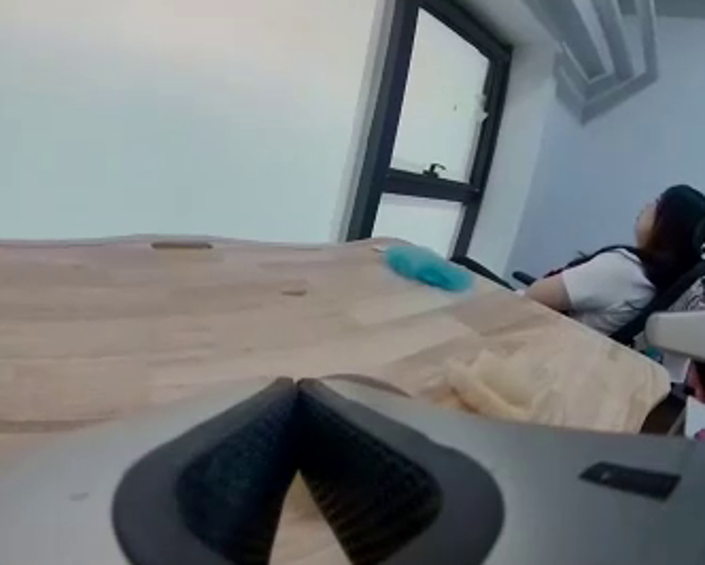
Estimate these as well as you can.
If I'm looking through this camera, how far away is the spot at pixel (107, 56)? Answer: 51.0 centimeters
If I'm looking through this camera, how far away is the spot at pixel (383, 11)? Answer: 94.9 centimeters
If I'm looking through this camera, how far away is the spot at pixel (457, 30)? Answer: 119.3 centimeters
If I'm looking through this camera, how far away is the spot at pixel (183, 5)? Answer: 56.1 centimeters
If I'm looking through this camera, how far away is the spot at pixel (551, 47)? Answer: 131.8 centimeters
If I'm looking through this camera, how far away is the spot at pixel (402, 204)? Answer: 145.4 centimeters
